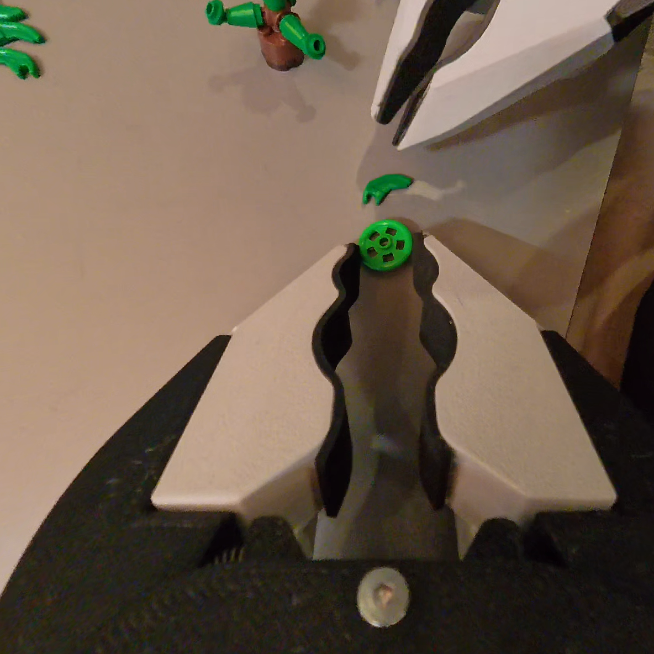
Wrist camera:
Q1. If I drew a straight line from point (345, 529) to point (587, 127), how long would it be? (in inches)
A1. It's about 6.7 inches.

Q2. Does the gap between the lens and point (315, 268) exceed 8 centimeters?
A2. yes

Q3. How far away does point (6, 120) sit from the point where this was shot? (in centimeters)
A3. It's roughly 16.6 centimeters from the lens.

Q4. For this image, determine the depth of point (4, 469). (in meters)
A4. 0.148 meters or so.

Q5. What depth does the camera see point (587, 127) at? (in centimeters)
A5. The depth is 15.7 centimeters.

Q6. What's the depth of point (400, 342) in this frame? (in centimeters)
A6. Depth: 14.9 centimeters.

